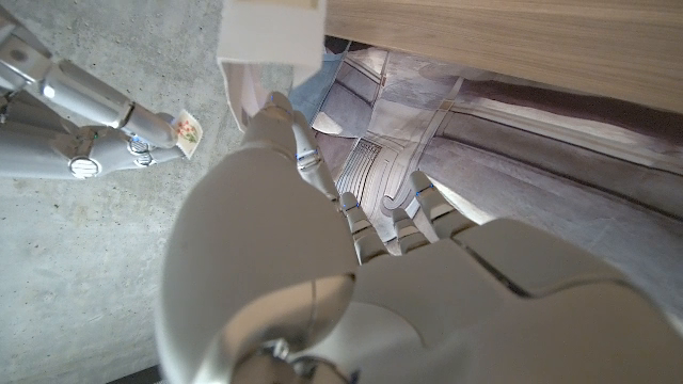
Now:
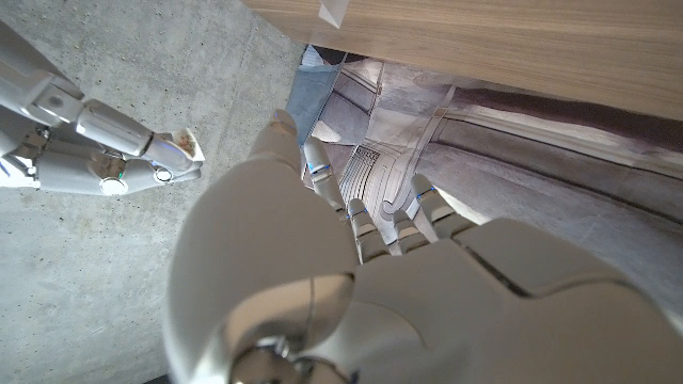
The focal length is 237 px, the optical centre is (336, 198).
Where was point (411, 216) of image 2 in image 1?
[411, 214]
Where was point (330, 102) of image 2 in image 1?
[332, 93]
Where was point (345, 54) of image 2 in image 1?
[348, 43]
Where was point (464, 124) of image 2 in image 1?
[471, 118]
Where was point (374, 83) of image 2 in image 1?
[377, 73]
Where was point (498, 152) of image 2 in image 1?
[506, 148]
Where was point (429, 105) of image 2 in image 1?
[435, 97]
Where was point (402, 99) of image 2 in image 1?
[407, 91]
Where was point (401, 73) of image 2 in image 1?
[407, 63]
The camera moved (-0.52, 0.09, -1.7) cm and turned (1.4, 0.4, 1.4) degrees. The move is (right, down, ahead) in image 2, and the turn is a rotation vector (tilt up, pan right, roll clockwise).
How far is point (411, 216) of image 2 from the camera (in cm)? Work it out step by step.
In image 1: (411, 214)
Lens distortion: small
Corrected for the turn = (411, 214) rotated by (-1.4, -0.4, -1.4) degrees = (410, 218)
Shift in y = 218 - 216 = 2 px, too small to triangulate
Depth ≈ 54.2 cm
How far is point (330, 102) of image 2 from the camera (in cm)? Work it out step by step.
In image 1: (332, 93)
Lens distortion: small, but non-square pixels can throw off triangulation
Depth ≈ 73.7 cm
